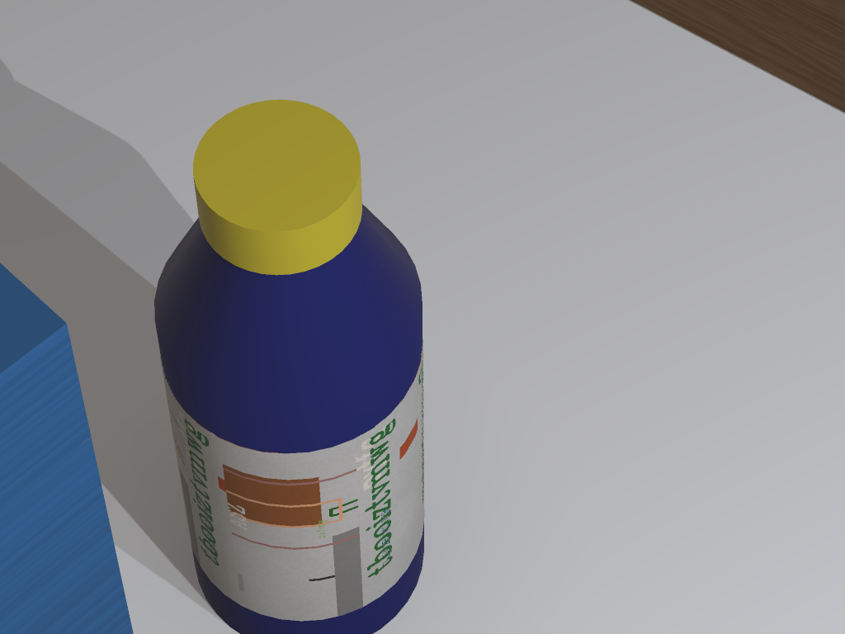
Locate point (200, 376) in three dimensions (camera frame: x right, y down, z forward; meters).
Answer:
(-0.042, 0.011, 0.466)

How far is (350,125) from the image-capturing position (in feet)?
2.06

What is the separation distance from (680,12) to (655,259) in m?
1.13

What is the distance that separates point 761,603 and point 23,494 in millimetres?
246

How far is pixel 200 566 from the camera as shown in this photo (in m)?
0.54

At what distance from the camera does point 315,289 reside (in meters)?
0.45

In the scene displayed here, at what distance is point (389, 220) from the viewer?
61.2 cm

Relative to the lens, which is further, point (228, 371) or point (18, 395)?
point (228, 371)

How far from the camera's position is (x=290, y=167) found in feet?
1.46

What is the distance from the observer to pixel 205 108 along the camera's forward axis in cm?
63.2

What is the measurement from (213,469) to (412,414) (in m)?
0.04

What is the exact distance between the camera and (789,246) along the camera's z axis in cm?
60.7

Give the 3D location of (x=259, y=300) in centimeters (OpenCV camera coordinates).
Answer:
(-3.0, -0.3, 45.2)

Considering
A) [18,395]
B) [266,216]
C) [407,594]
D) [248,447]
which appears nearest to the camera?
[18,395]

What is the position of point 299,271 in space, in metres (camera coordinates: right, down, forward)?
(-0.022, -0.008, 0.446)

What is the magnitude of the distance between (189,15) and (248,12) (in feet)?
0.05

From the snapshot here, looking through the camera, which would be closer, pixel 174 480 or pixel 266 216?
pixel 266 216

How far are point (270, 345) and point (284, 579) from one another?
78mm

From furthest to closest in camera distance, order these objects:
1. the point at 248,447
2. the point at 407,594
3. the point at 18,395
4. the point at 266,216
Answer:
the point at 407,594
the point at 248,447
the point at 266,216
the point at 18,395

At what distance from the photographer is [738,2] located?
5.635 feet

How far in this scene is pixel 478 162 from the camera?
2.040 ft

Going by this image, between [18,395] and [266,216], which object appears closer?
[18,395]
